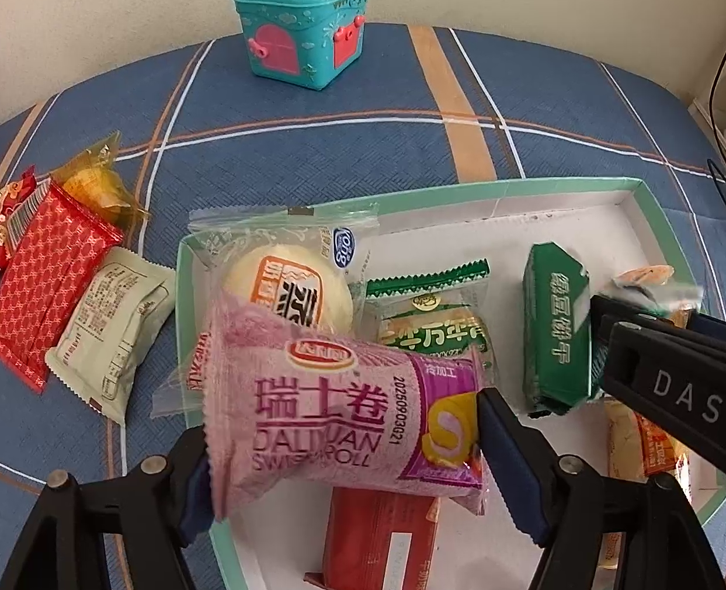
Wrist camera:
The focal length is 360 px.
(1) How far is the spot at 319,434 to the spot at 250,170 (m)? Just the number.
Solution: 0.168
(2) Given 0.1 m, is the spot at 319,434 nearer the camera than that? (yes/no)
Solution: Yes
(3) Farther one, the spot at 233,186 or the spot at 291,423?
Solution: spot at 233,186
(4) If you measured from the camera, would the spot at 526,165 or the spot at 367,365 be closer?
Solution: spot at 367,365
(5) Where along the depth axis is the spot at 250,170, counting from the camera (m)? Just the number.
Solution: 0.197
